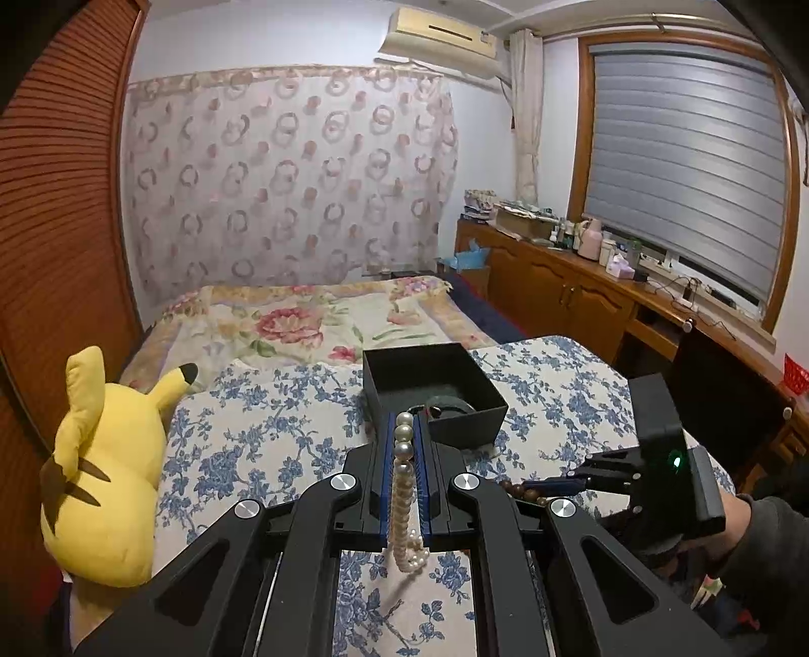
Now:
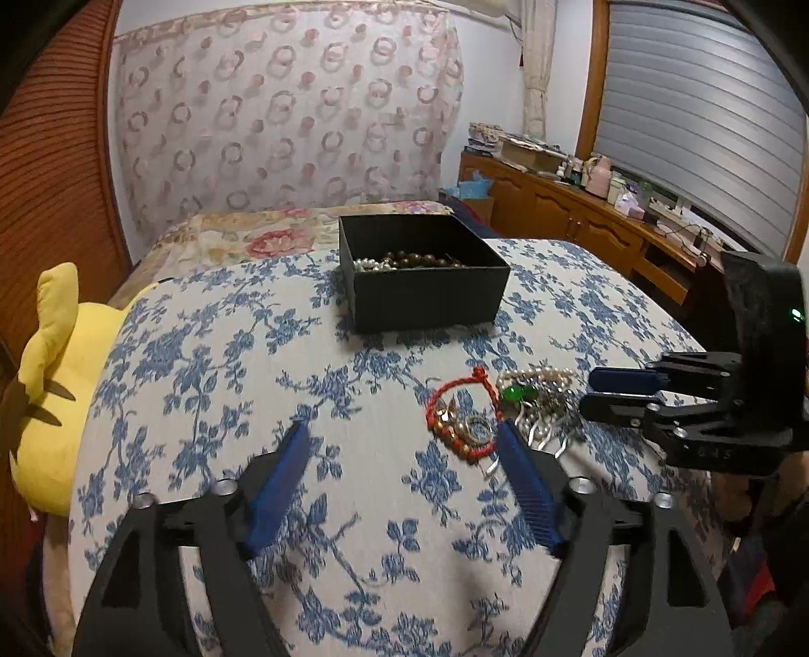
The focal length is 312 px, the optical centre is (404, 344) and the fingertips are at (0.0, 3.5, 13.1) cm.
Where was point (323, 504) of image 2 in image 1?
[376, 595]
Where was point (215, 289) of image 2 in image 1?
[255, 410]
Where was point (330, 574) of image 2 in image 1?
[385, 639]
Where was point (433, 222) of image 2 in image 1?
[443, 353]
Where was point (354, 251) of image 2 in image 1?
[378, 384]
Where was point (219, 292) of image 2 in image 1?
[259, 413]
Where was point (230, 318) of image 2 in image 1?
[275, 443]
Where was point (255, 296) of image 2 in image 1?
[293, 421]
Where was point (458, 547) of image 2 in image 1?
[469, 616]
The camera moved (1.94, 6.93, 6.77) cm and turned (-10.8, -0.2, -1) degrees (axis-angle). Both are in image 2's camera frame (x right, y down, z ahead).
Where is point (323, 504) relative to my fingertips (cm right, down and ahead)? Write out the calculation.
Match in image 1: (376, 595)
Lens distortion: large, but it has little effect on this depth
Corrected for the turn = (376, 595) rotated by (10.8, 0.2, 1) degrees = (377, 510)
Parallax in x = 377 - 323 = 54 px
Pixels from centre = 377 - 404 = -27 px
Depth = (focal length * move right - pixels from centre * move ahead) / parallax = (312 * 1.94 - (-27) * 6.77) / 54 = (605.28 - (-182.79)) / 54 = 788.07 / 54 = 14.6 cm
Right of the camera ~ -4.3 cm
Down from the camera ~ 8.5 cm
From the fingertips = (right, down, depth) - fingertips = (-4.3, 8.5, 14.6) - (0.0, 3.5, 13.1) = (-4.3, 5.0, 1.5) cm
Between the fingers? no
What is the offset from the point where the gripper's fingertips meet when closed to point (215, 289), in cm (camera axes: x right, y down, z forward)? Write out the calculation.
Match in image 1: (255, 410)
Lens distortion: too large to triangulate
Depth ~ 28.2 cm
Right of the camera ~ -19.9 cm
Down from the camera ~ -5.7 cm
From the fingertips = (right, down, depth) - fingertips = (-19.9, -5.7, 28.2) - (0.0, 3.5, 13.1) = (-19.9, -9.2, 15.1) cm
Between the fingers? no
